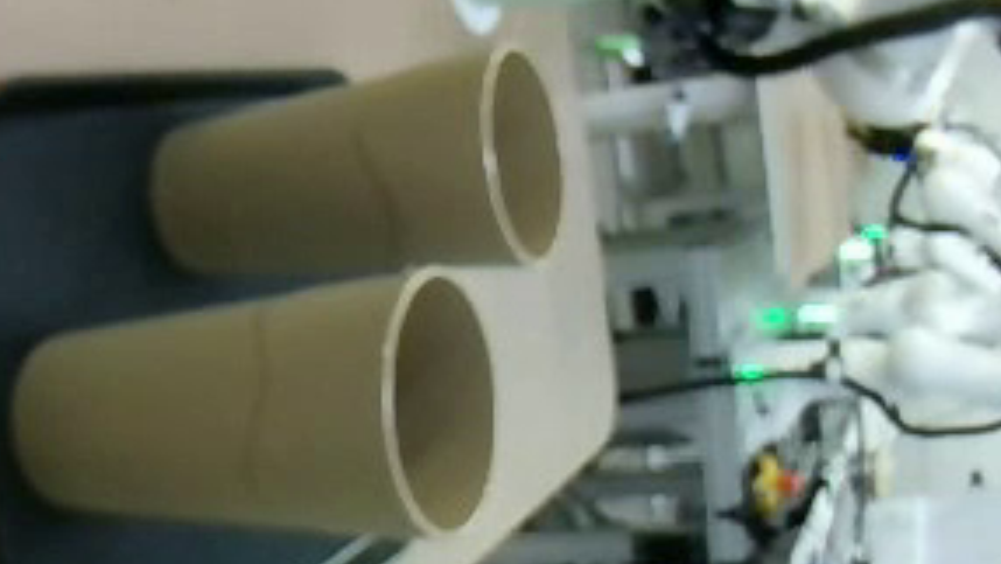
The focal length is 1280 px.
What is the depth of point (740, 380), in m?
2.137
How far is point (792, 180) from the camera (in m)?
2.189
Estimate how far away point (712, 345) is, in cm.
229.9
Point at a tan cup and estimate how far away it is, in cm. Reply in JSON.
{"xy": [330, 408], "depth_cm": 37.1}
